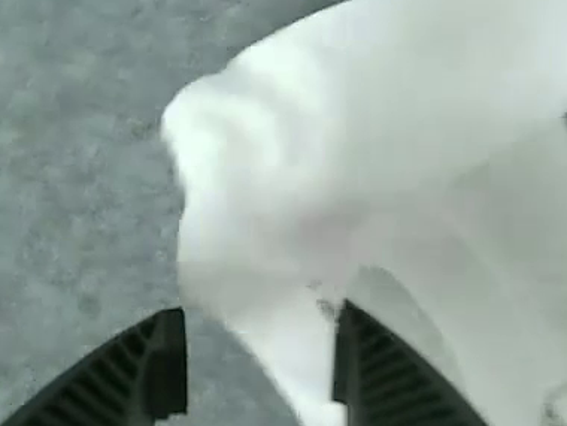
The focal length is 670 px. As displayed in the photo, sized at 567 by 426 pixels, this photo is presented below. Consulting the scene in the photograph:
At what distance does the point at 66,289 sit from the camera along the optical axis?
20.8cm

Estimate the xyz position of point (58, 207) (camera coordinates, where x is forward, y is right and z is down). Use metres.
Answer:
(0.213, -0.073, -0.002)

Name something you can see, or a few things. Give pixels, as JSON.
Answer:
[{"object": "white cloth", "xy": [346, 124]}]

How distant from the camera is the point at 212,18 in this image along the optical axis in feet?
0.688

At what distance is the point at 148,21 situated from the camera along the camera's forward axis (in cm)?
21.5

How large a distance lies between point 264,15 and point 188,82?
0.031 m

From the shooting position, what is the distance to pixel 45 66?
22.1 centimetres

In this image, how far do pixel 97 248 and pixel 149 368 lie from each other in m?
0.102

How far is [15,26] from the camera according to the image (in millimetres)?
226

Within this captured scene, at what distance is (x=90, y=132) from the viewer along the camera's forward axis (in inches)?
8.44

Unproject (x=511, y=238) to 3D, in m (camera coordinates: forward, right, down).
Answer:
(0.170, 0.055, 0.006)

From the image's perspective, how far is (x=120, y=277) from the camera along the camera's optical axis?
20.6cm

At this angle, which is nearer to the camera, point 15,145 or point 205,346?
point 205,346

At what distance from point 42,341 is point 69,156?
0.197 feet

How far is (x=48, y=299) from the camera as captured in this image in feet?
0.686

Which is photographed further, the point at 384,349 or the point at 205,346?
the point at 205,346

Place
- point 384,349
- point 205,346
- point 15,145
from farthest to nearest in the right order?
point 15,145
point 205,346
point 384,349

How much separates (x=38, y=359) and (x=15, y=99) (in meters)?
0.087
